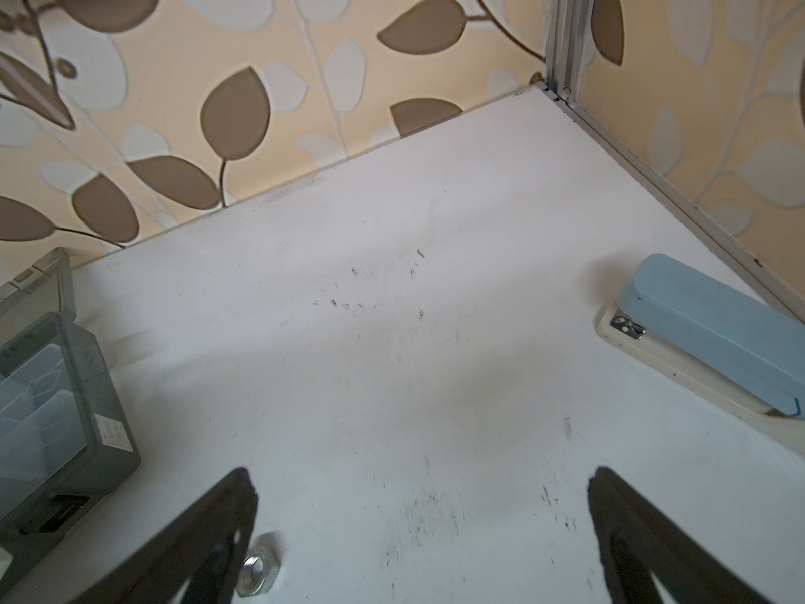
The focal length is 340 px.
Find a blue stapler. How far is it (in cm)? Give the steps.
Pixel: (767, 368)
Edge pixels: (738, 416), (793, 320)
Apparent span = √((793 - 738)² + (416 - 320)²) = 111 px
True span ≈ 6.3 cm
Depth = focal length × true span / apparent span = 340 × 6.3 / 111 = 19.3 cm
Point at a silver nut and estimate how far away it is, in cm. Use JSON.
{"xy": [260, 564], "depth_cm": 22.8}
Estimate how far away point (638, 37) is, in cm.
37.5
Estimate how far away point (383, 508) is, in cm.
23.4
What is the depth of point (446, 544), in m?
0.215
